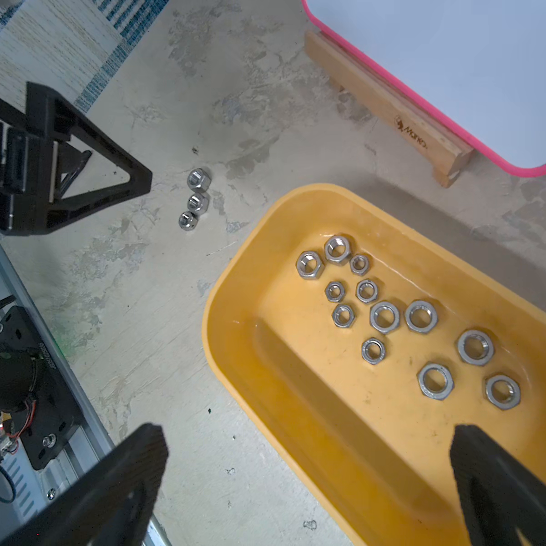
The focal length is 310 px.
Please say whether the storage box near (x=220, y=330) lies to the right of the robot's hand.
A. No
B. Yes
Answer: A.
Checking: how far is the storage box from my camera right now?
A. 1206 mm
B. 2611 mm
C. 557 mm
D. 257 mm
Answer: D.
